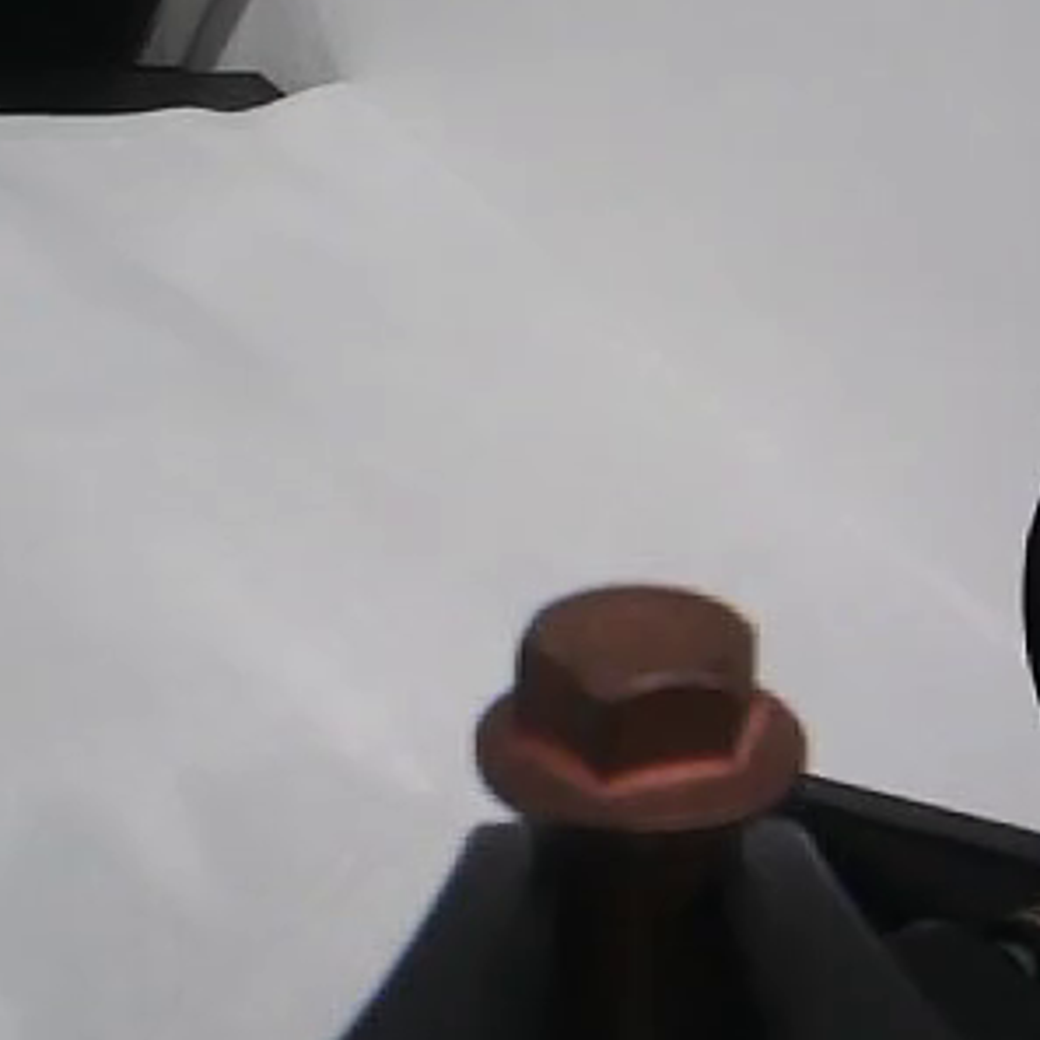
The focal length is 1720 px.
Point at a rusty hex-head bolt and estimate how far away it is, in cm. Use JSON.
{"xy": [635, 726], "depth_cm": 9.7}
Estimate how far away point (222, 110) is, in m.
0.765
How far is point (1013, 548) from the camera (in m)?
0.734
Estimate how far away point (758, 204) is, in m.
0.748
